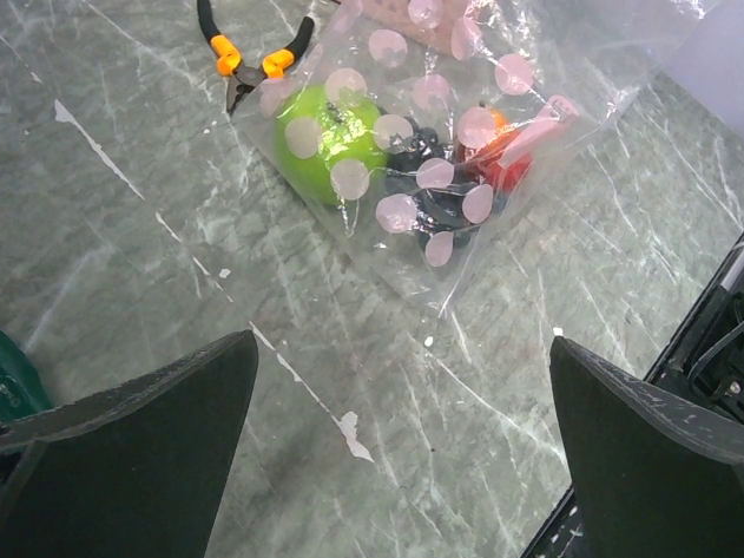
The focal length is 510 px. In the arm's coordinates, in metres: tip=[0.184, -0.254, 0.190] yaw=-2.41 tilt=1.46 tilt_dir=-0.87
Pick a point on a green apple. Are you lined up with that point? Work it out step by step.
Green apple: at (346, 120)
Going straight down, the gripper lands at: (315, 474)
Error right in the picture ≈ -0.018 m (as if seen from straight overhead; perspective puts the point's pixel right of the landing spot)
Error up in the picture ≈ 0.190 m
Picture right, in the arm's axes = (cos(yaw), sin(yaw)) = (cos(-2.41), sin(-2.41)) = (-0.744, -0.668)
Picture up, in the arm's axes = (-sin(yaw), cos(yaw)) = (0.668, -0.744)
Move = error right · picture right + error up · picture up = -0.018 · (-0.744, -0.668) + 0.190 · (0.668, -0.744) = (0.140, -0.129) m
Goal = tip + move = (0.184, -0.254) + (0.140, -0.129) = (0.324, -0.383) m
Length of the move = √(0.140² + (-0.129)²) = 0.190 m
Lined up (within 0.02 m)? 0.190 ≥ 0.02, so no
